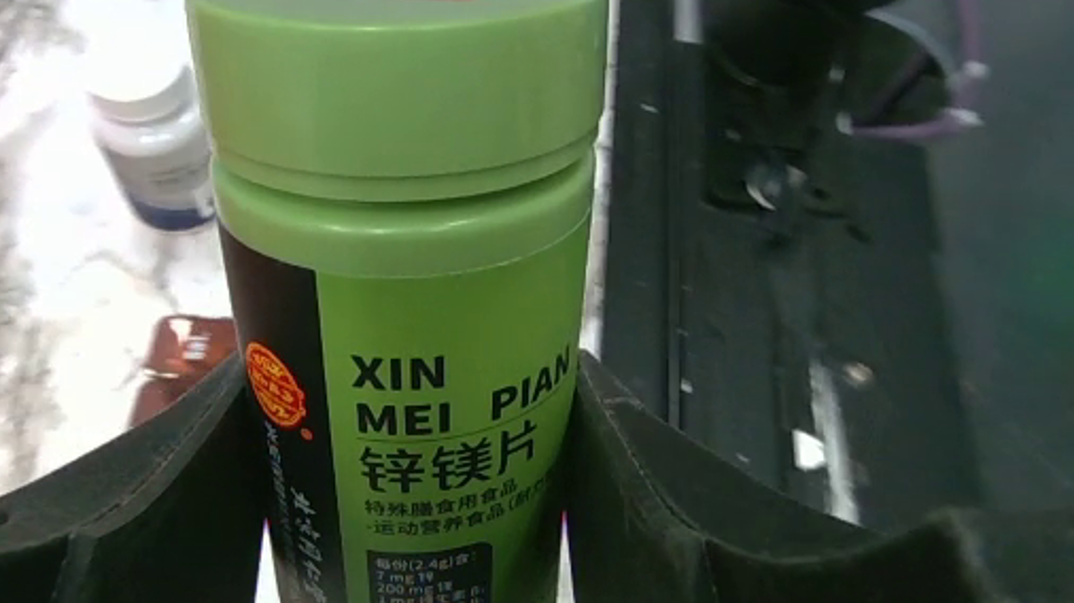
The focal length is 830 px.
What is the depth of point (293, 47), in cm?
7.9
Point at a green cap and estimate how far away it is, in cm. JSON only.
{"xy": [368, 71], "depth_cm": 7.8}
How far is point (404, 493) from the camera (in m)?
0.11
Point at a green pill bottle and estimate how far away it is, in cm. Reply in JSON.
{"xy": [404, 96], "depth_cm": 7.9}
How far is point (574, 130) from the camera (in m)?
0.09
